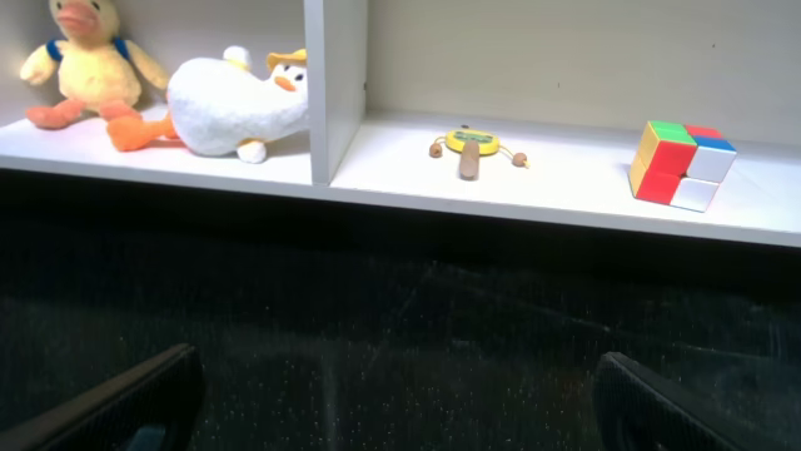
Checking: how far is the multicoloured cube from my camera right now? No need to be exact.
11 inches
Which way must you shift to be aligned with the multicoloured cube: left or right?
Right
